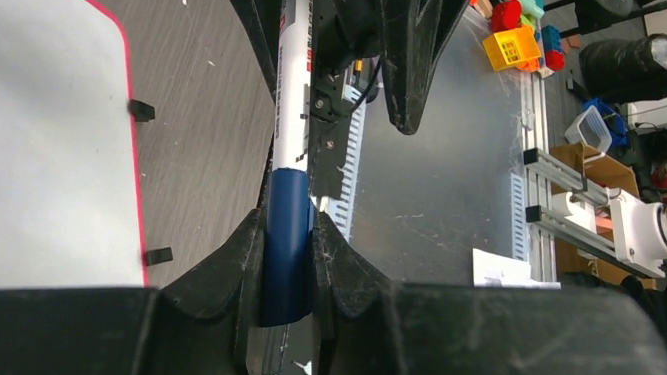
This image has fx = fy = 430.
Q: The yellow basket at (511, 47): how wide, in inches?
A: 2.7 in.
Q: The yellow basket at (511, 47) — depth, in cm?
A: 83.2 cm.
